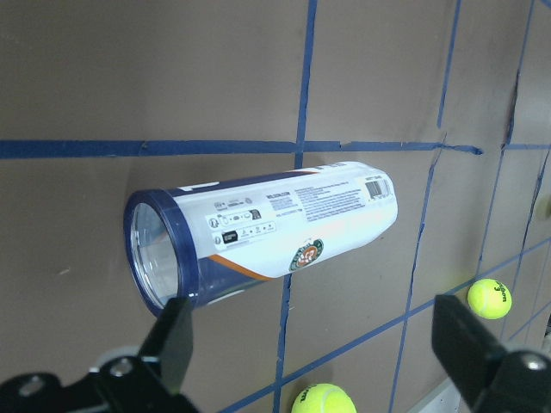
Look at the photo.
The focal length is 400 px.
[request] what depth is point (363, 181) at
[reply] About 32 centimeters.
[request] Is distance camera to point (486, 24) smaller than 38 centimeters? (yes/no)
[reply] no
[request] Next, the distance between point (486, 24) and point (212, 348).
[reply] That's roughly 55 centimeters.
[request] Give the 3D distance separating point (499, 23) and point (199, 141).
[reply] Straight line: 52 centimeters.
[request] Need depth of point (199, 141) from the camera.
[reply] Around 28 centimeters.
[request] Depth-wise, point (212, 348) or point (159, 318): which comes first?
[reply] Point (159, 318).
